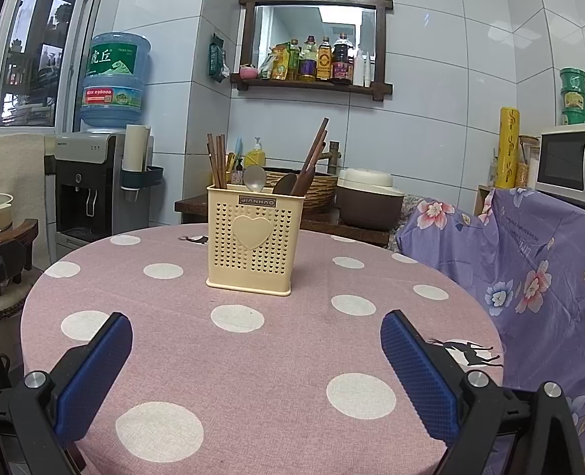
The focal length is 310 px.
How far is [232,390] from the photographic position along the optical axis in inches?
10.46

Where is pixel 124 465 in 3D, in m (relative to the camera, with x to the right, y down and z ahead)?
(-0.114, 0.168, 0.155)

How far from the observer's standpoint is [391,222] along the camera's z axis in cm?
100.9

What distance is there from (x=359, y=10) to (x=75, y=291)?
1.63 meters

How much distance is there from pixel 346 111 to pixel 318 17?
0.53 meters

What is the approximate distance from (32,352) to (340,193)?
3.114 ft

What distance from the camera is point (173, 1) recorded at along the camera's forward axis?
99.3cm

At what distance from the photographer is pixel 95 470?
14.1 centimetres

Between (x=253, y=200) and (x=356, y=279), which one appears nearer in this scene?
(x=253, y=200)

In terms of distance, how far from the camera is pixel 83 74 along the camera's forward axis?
1.00m

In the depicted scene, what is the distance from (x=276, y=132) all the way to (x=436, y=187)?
833 mm

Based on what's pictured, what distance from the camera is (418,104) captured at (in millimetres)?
1305

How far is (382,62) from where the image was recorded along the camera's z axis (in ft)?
4.12

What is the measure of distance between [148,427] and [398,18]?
67.79 inches

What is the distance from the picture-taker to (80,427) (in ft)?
0.20

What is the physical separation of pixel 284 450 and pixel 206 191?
1.30 metres

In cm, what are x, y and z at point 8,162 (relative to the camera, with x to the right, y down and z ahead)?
(-102.1, -26.6, 74.9)

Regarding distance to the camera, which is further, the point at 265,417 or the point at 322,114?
the point at 322,114

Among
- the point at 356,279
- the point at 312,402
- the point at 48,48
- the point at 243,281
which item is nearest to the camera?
the point at 312,402

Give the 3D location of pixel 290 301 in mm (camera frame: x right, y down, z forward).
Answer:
(-2, 97, 468)

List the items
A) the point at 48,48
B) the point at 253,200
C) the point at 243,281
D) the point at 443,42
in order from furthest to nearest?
1. the point at 443,42
2. the point at 48,48
3. the point at 243,281
4. the point at 253,200

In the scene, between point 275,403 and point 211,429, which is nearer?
point 211,429

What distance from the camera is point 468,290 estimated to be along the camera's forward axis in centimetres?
86.0
